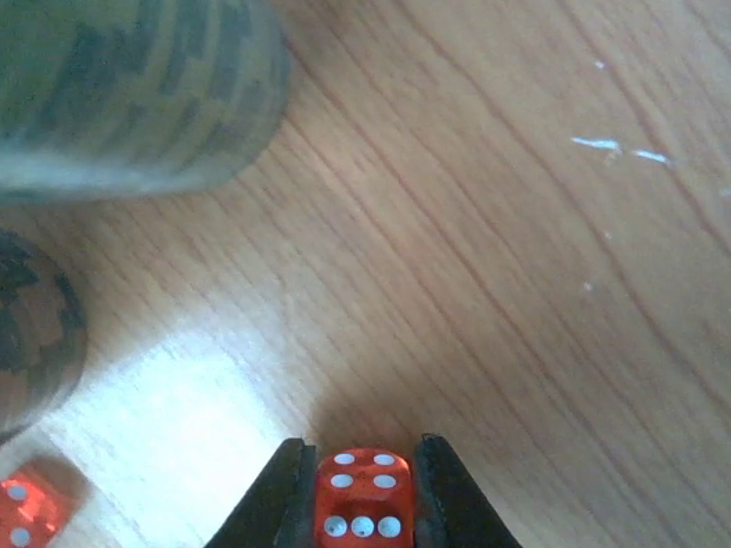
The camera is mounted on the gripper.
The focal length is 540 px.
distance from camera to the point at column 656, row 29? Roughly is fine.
about 8 centimeters
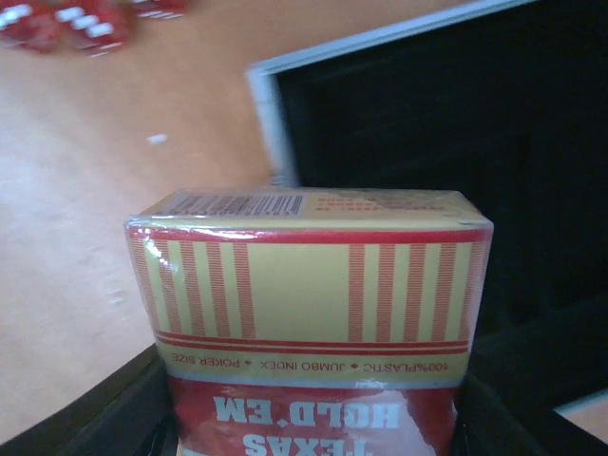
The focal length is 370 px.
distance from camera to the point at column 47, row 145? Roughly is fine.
about 15 centimeters
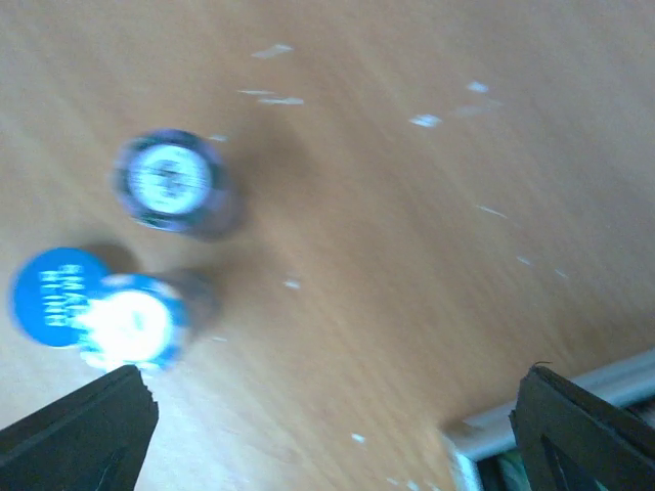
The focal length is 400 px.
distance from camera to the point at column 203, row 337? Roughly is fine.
about 22 centimeters
